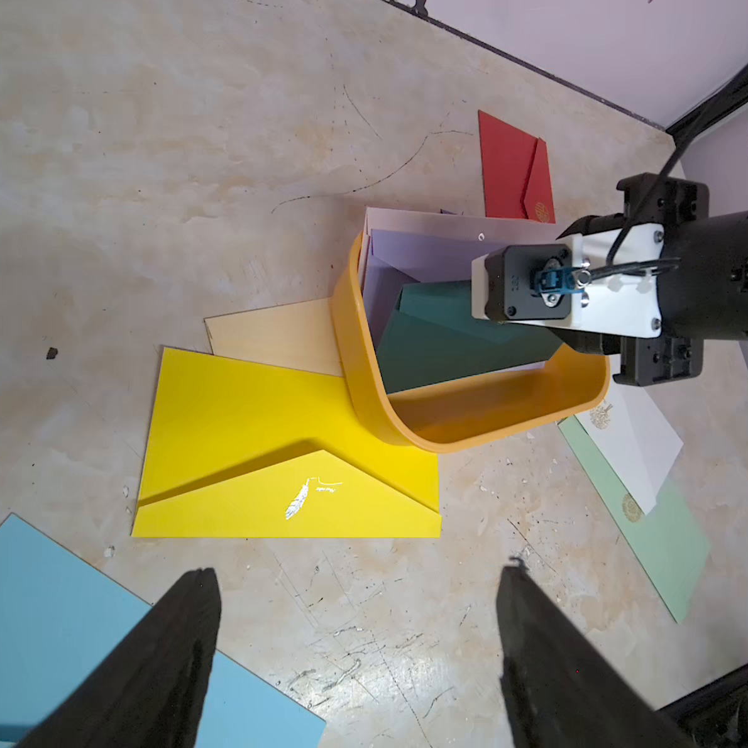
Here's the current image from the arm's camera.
distance left right from fingers to the yellow envelope near (x=263, y=438)? Answer in cm.
left: 6.0

Determine if the light blue envelope near (x=0, y=647) is positioned left of the end effector. (yes/no)
Yes

Break down the path from the hand to the lilac envelope near (x=426, y=254) into its three gripper-frame parts. Answer in cm.
right: 5.7, up: 1.1 and forward: 24.3

How far away along the pointing direction is the yellow envelope near (x=263, y=438) from the gripper fingertips? Answer in cm. Digits only.
17.6

How far to the side of the end effector does the cream envelope near (x=275, y=334) lie? Answer in cm.
left: 5.6

How far is it, along the gripper's heading, from the fingertips to the cream envelope near (x=275, y=334)? Answer in cm. Digits only.
23.0

